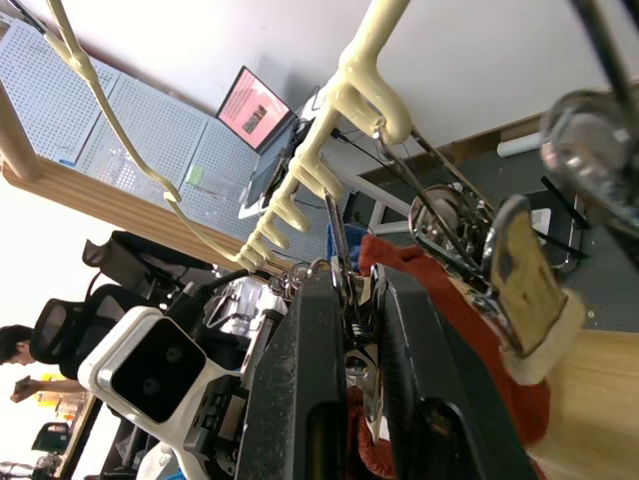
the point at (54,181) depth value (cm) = 46
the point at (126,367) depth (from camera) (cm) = 19
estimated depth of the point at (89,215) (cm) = 48
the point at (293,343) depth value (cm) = 7
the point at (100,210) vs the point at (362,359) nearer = point at (362,359)
